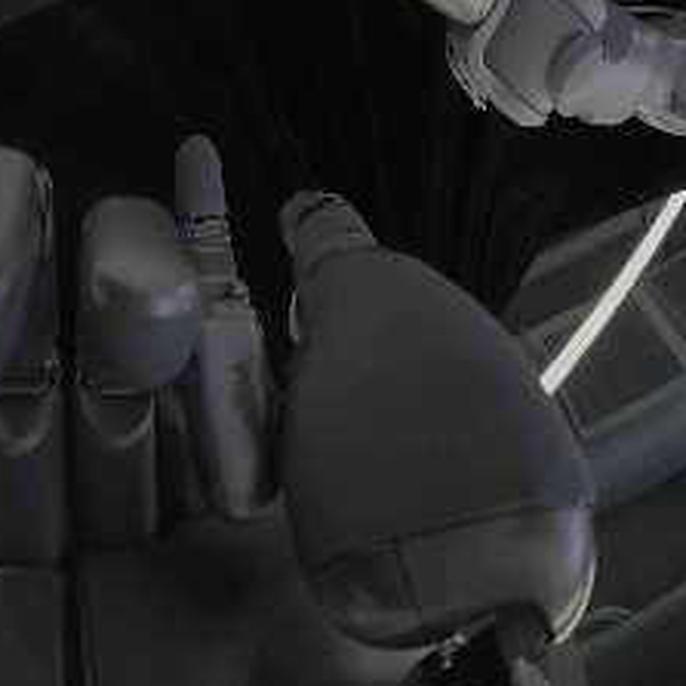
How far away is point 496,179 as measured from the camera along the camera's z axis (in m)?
1.168

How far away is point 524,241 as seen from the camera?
1380mm

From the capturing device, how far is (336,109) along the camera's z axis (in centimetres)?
78.3

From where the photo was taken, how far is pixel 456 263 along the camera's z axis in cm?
110.3

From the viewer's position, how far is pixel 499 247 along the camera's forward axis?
4.102ft

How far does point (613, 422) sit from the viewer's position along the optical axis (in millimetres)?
1988

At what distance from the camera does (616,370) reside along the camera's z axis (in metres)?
2.030

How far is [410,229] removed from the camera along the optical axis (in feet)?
3.151
